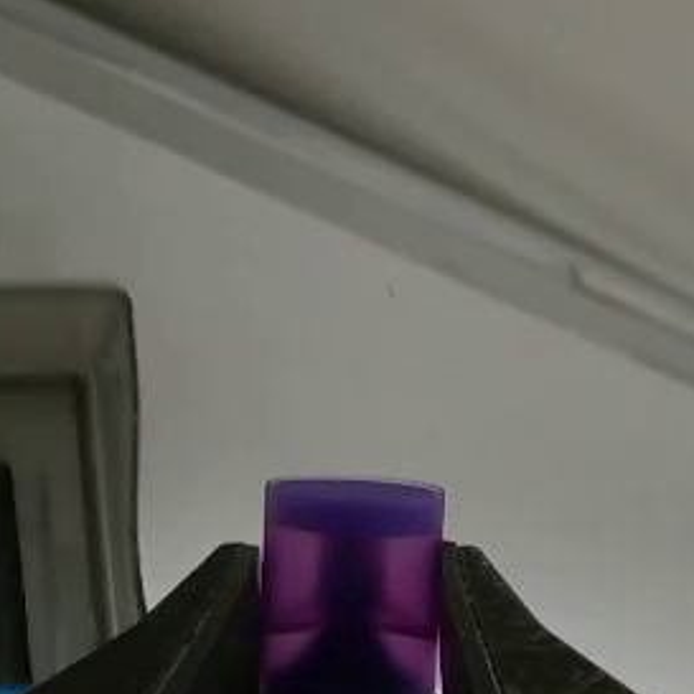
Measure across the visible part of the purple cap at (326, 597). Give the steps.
True size ~ 2.2 cm
Opposite edges: (263, 597), (438, 597)
Size in pixels = 438 - 263 = 175 px
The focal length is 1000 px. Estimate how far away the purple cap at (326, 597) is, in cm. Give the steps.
Depth = focal length * true size / size in pixels = 1000 * 2.2 / 175 = 12.6 cm
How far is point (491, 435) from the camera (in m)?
0.403
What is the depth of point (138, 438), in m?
0.325
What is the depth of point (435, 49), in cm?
35.7
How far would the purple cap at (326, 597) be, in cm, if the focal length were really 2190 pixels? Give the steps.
Depth = focal length * true size / size in pixels = 2190 * 2.2 / 175 = 27.5 cm
